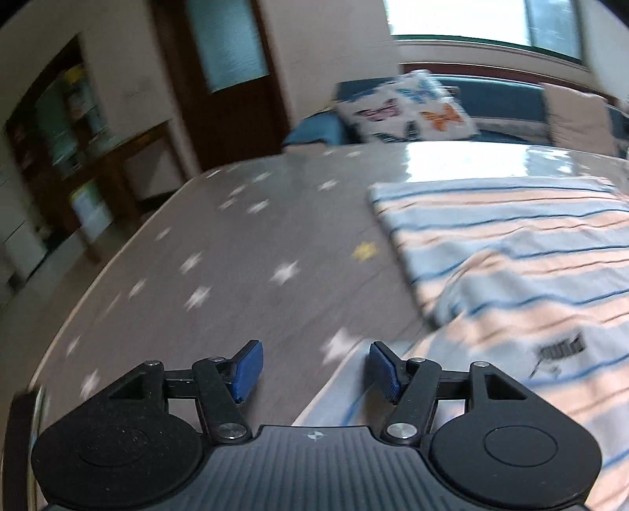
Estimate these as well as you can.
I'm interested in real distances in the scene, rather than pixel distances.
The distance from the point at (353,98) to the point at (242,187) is 4ft.
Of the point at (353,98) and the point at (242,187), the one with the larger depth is the point at (353,98).
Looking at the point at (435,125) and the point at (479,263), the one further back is the point at (435,125).
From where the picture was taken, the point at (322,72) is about 5ft away.
